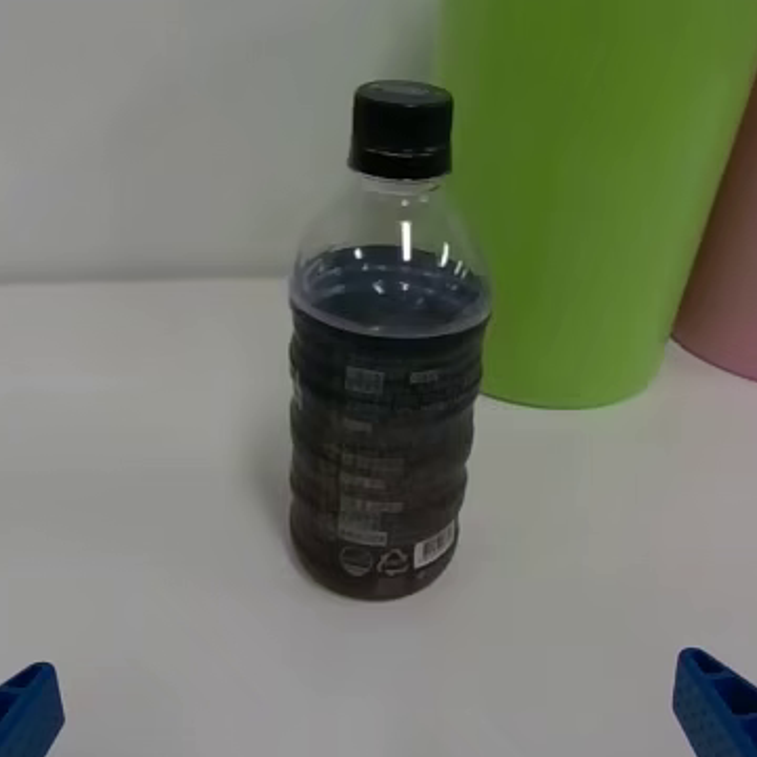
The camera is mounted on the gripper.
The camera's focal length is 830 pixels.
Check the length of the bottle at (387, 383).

approx. 0.18 m

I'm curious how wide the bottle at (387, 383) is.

approx. 0.06 m

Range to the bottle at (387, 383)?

approx. 0.26 m

